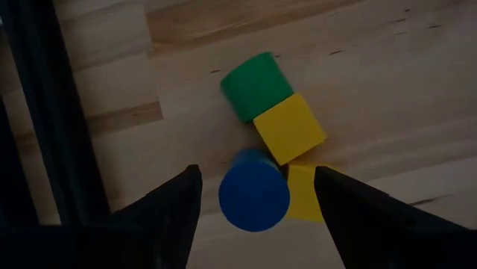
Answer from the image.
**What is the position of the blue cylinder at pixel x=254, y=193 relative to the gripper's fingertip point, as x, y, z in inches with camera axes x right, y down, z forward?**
-0.2, 0.2, -0.4

